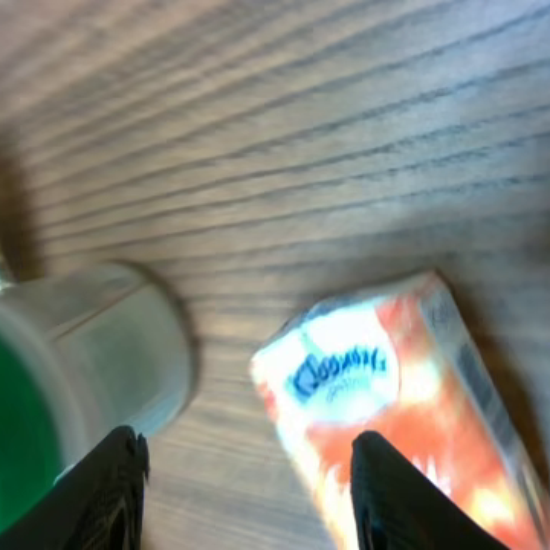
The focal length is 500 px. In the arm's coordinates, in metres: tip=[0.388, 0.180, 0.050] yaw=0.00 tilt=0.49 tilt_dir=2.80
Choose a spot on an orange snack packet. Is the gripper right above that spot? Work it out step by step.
Orange snack packet: pixel (367, 365)
Spot straight below the gripper: (321, 380)
Gap right in the picture ≈ 0.011 m
Gap up in the picture ≈ 0.006 m
Picture right, in the arm's axes = (cos(yaw), sin(yaw)) = (cos(0.00), sin(0.00)) = (1.000, 0.000)
Picture up, in the arm's axes = (-sin(yaw), cos(yaw)) = (0.000, 1.000)
Move = gap right × picture right + gap up × picture up = 0.011 × (1.000, 0.000) + 0.006 × (0.000, 1.000) = (0.011, 0.006) m
New position = tip + move = (0.388, 0.180) + (0.011, 0.006) = (0.399, 0.186) m
Distance to move = √(0.011² + 0.006²) = 0.013 m
Lined up (within 0.02 m)? 0.013 < 0.02, so yes
